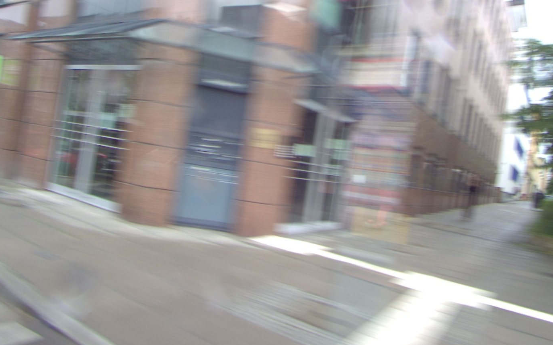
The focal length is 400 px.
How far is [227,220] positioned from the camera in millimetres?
6869

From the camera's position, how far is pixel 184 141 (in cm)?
664

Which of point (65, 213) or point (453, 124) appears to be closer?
point (65, 213)

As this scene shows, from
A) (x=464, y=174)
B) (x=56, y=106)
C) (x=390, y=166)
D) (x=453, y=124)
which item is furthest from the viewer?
(x=464, y=174)

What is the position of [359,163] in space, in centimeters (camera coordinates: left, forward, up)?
(-198, 932, 20)

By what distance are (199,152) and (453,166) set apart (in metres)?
14.9

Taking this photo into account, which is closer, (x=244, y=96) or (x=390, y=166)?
(x=390, y=166)

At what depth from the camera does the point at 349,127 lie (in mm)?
9427

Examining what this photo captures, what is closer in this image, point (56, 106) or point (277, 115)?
point (277, 115)

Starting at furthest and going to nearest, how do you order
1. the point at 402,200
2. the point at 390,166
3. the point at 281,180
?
the point at 402,200
the point at 281,180
the point at 390,166

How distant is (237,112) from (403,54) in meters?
4.54

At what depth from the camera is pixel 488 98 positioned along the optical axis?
926 inches

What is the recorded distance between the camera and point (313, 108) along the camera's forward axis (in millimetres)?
7736

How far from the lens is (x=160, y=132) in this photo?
6.46 meters

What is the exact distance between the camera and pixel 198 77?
21.7ft

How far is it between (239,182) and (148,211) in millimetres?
1507

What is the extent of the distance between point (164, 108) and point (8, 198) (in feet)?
11.5

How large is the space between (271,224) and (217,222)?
3.04 feet

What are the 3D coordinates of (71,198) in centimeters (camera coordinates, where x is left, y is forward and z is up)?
(388, 783, -47)

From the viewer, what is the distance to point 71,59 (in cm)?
824

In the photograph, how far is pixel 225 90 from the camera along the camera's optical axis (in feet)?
21.7

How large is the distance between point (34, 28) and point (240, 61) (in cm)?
620

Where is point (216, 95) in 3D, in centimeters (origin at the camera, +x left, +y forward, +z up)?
(99, 670, 124)
